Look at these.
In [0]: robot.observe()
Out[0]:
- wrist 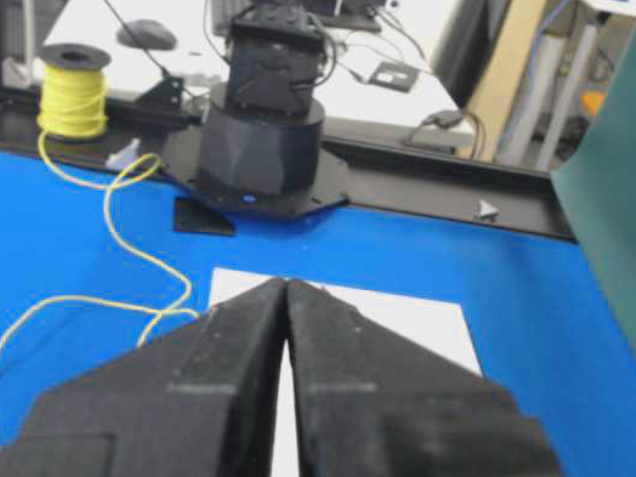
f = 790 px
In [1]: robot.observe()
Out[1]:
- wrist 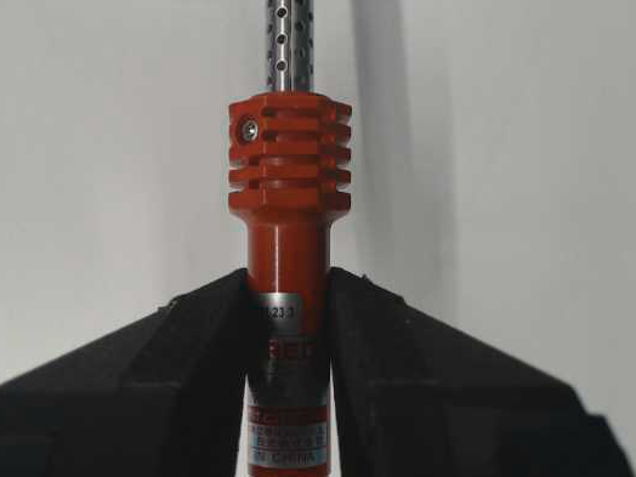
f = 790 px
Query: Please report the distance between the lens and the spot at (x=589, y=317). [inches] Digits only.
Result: 8.5
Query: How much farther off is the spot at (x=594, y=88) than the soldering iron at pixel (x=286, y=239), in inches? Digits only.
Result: 2.4
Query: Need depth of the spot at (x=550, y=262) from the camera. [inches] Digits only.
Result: 8.4
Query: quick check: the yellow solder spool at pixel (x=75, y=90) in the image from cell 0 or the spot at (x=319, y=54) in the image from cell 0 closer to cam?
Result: spot at (x=319, y=54) in the image from cell 0
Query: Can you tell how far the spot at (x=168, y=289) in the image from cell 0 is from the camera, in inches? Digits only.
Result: 25.1
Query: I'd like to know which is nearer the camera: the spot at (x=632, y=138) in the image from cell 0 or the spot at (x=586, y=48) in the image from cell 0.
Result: spot at (x=632, y=138) in the image from cell 0
